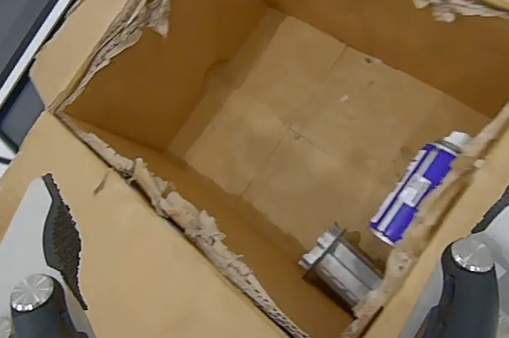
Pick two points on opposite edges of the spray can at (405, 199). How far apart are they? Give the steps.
Actual size ≈ 11.3 cm
Endpoints: (378, 237), (456, 131)
Size in pixels = √((456 - 378)² + (237 - 131)²) = 132 px
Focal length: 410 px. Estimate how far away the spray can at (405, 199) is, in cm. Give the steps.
Depth = focal length · actual size / size in pixels = 410 · 11.3 / 132 = 35.1 cm
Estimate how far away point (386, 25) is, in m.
0.348
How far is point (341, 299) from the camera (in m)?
0.341
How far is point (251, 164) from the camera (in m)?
0.443
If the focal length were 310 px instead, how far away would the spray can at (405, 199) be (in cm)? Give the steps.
Depth = focal length · actual size / size in pixels = 310 · 11.3 / 132 = 26.5 cm
